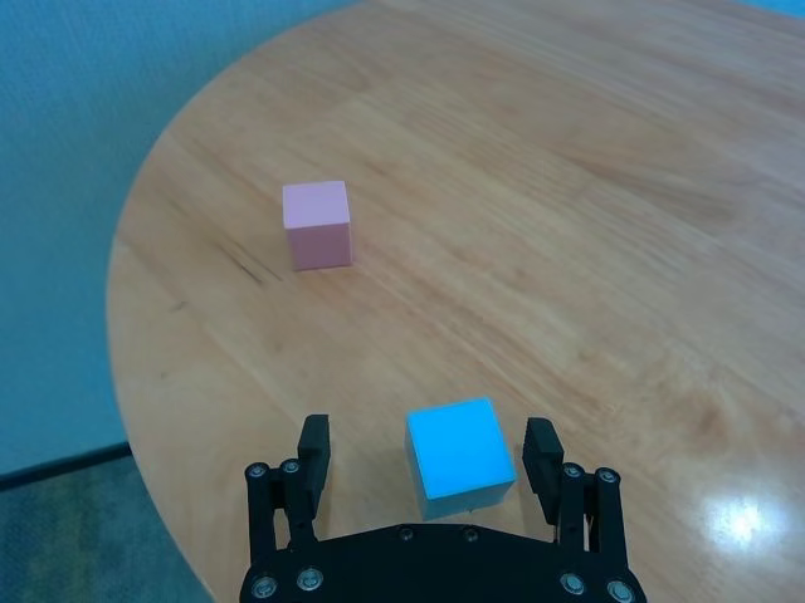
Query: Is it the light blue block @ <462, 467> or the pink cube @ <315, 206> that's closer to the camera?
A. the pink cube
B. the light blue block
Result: B
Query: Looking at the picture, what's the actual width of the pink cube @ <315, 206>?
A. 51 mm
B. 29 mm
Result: B
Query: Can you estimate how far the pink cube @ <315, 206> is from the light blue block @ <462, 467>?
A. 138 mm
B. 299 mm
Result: A
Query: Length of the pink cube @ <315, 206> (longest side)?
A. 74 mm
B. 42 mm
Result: B
